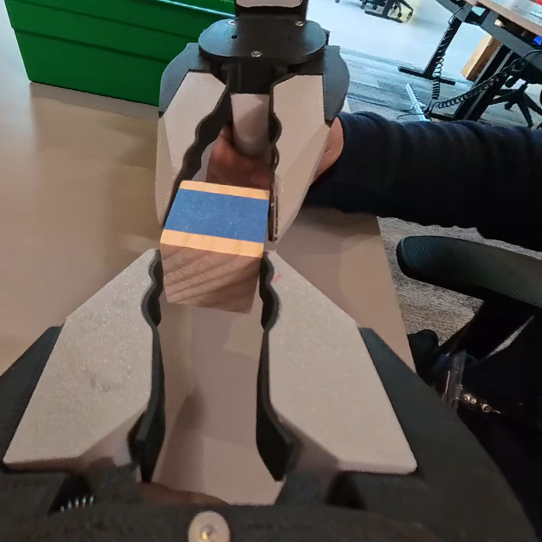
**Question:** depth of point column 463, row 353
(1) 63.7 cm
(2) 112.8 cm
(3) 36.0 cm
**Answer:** 3

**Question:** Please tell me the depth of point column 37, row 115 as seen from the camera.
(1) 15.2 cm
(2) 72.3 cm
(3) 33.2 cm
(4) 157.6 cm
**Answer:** 3

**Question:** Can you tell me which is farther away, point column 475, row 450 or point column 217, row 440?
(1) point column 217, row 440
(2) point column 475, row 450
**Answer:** 1

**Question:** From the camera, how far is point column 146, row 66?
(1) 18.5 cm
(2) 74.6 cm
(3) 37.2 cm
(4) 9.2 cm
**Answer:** 3

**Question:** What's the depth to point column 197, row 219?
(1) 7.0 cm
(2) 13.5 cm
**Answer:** 2

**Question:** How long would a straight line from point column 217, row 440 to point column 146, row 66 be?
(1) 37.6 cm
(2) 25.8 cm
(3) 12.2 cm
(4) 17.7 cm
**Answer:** 1

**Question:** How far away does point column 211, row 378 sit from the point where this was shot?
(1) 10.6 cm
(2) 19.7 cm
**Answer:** 2

